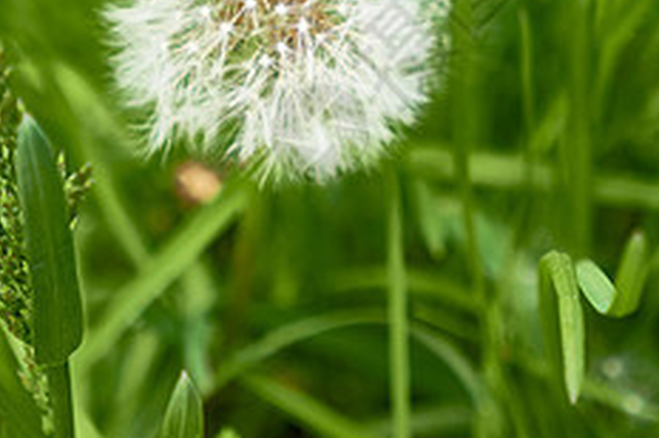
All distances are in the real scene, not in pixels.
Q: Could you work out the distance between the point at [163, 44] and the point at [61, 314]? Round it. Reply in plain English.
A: The point at [61, 314] lies at a distance from the point at [163, 44] of about 0.04 metres.
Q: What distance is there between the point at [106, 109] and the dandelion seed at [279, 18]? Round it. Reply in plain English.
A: Taking depth into account, the point at [106, 109] and the dandelion seed at [279, 18] are 0.08 metres apart.
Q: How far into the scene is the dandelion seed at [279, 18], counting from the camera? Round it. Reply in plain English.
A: Measured from the camera, the dandelion seed at [279, 18] is 0.26 metres away.
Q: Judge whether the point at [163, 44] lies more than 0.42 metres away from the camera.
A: no
